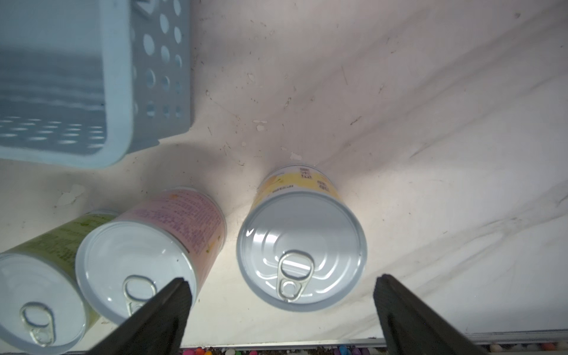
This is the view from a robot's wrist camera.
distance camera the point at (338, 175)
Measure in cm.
Roughly 16.8 cm.
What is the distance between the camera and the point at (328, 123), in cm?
Estimated at 15.9 cm.
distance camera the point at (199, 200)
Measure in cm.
16.2 cm from the camera.
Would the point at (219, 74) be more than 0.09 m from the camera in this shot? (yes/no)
yes
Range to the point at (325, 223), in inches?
The point at (325, 223) sits about 4.5 in away.
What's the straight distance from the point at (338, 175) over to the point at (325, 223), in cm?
6.5 cm or so.
